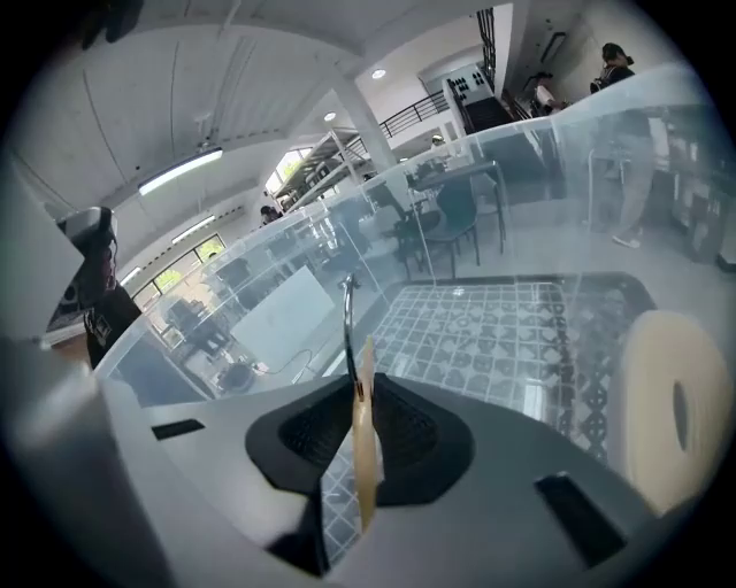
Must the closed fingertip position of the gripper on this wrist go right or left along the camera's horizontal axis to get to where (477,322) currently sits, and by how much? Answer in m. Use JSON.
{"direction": "right", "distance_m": 0.205}

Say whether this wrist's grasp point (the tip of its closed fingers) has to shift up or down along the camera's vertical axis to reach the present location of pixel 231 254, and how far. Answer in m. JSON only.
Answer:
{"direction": "up", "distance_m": 0.103}

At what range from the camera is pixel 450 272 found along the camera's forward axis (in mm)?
389

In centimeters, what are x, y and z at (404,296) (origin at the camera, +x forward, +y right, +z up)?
(45.2, 9.0, -1.8)

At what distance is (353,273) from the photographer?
1.177 feet

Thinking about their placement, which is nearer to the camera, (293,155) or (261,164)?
(261,164)

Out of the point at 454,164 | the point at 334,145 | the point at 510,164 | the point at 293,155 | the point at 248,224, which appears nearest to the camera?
the point at 510,164

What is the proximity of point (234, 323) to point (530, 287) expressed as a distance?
0.521 meters

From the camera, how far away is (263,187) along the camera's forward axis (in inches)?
153.09

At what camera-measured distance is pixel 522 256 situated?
0.272 m

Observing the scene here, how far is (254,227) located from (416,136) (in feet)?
23.084

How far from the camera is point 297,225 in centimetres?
27.3

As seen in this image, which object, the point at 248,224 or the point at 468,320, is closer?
the point at 468,320

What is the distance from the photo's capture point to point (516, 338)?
0.223 meters

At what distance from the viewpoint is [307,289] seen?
28.8cm

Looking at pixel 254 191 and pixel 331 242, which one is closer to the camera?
pixel 331 242

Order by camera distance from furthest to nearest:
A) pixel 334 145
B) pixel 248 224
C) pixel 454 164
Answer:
pixel 248 224
pixel 334 145
pixel 454 164

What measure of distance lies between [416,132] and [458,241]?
8.058m

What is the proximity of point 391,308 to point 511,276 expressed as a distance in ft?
0.944

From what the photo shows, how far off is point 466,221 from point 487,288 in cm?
15.2

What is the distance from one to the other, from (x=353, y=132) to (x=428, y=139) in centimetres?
651.5

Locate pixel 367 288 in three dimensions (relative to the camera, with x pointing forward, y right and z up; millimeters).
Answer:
(395, -6, 3)

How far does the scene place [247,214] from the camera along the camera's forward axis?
4884mm

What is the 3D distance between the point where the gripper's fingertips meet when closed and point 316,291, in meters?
0.219

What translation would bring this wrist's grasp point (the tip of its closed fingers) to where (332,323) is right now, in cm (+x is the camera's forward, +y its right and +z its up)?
(21.8, -6.5, -1.1)

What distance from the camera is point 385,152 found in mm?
1915

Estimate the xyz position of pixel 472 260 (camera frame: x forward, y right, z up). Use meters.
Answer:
(0.341, 0.221, 0.065)
